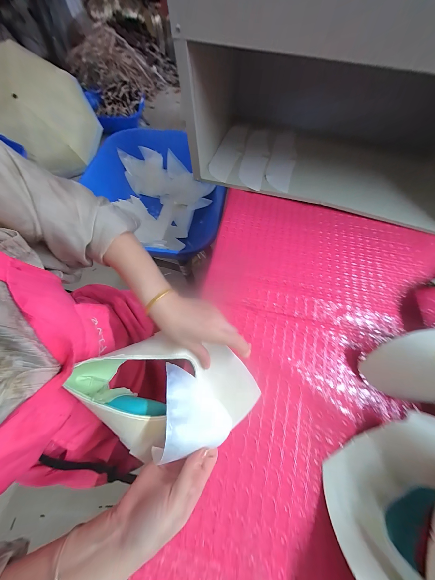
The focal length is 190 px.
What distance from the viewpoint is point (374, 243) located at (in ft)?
1.273

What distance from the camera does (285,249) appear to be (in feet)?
1.246

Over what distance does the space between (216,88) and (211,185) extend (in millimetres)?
411

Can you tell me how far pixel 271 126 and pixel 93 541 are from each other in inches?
32.24

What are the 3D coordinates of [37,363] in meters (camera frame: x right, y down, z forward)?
(-0.183, 0.075, 0.192)

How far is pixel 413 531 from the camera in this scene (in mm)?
204

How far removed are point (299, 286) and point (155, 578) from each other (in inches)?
16.06

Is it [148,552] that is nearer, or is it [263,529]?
[148,552]

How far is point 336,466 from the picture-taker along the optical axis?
0.240 m

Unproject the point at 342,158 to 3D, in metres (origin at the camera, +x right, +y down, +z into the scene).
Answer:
(0.321, -0.339, 0.486)

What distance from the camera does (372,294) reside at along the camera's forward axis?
342 mm

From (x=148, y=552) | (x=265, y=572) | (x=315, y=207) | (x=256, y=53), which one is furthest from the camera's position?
(x=315, y=207)

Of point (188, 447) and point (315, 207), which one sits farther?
point (315, 207)

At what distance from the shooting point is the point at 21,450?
0.186 metres

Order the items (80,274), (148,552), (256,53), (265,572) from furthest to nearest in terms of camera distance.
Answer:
1. (80,274)
2. (256,53)
3. (265,572)
4. (148,552)

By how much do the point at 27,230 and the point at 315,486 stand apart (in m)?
0.448

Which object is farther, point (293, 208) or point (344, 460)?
point (293, 208)

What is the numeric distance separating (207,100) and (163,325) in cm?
50.9

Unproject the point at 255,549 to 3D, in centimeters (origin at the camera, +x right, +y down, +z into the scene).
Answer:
(4.2, 29.1, 21.2)

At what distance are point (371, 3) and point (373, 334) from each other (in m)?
0.398

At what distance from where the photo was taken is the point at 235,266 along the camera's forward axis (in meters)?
0.362

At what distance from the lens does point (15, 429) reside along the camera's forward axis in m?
0.175

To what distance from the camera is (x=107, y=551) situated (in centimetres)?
16.8
